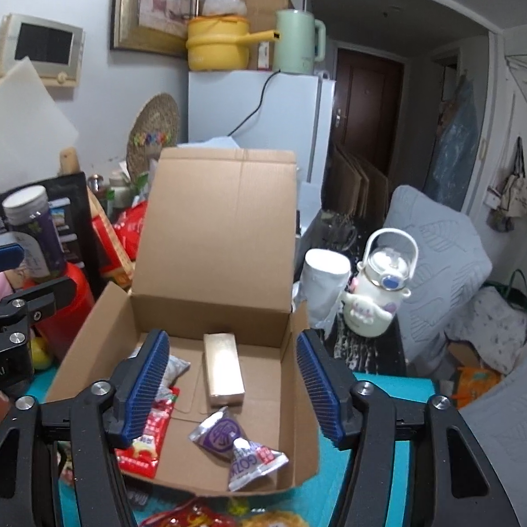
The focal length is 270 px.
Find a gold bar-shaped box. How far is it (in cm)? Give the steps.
Position in the image: (223, 376)
Endpoints: (206, 371), (240, 368)
Size in pixels = √((240 - 206)² + (371 - 368)²) = 34 px
Physical size ≈ 4.4 cm
Depth = focal length · physical size / size in pixels = 270 · 4.4 / 34 = 34.9 cm
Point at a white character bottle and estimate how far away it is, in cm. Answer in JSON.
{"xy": [377, 296], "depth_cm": 39.4}
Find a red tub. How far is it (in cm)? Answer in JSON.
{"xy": [70, 314], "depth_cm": 30.4}
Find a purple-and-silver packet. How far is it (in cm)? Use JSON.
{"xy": [234, 447], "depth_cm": 24.1}
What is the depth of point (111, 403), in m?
0.073
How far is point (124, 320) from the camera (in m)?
0.364
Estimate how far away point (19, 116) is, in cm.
34.0
